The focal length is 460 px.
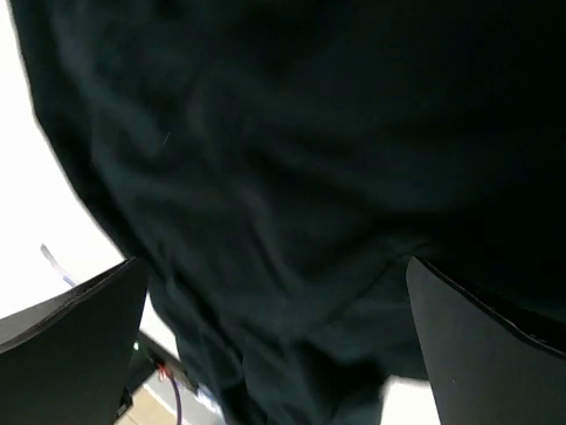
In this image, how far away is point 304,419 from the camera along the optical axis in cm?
33.8

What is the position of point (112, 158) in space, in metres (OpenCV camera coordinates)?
(-0.085, -0.027, 0.228)

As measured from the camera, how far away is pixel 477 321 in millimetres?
99

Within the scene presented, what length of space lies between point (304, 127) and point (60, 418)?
0.102 meters

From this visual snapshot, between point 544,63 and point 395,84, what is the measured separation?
0.110 ft

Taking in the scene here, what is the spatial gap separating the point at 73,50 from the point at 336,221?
135 millimetres

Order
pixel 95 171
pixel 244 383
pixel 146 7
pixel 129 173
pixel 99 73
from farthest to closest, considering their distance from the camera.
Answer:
pixel 244 383 → pixel 95 171 → pixel 129 173 → pixel 99 73 → pixel 146 7

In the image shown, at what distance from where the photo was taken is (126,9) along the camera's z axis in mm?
157

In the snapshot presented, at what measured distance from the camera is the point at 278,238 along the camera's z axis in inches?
7.40

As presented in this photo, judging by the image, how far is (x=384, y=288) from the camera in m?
0.176

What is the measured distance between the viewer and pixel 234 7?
0.130 meters

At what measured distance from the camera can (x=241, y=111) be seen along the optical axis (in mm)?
159

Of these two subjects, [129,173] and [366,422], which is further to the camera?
[366,422]

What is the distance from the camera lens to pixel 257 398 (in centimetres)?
37.0

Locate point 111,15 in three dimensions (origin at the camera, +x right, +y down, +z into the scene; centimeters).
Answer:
(-6.2, -7.1, 16.3)

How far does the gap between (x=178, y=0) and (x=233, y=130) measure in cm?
4.6

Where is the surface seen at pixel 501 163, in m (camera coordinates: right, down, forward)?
(0.055, -0.012, 0.115)

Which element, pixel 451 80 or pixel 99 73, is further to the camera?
pixel 99 73

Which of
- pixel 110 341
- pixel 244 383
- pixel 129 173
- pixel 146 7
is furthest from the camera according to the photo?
pixel 244 383

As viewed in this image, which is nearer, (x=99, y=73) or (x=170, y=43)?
(x=170, y=43)

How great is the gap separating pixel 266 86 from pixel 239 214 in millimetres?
73

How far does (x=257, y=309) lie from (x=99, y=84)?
5.14 inches

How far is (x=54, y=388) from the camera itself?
0.090 meters
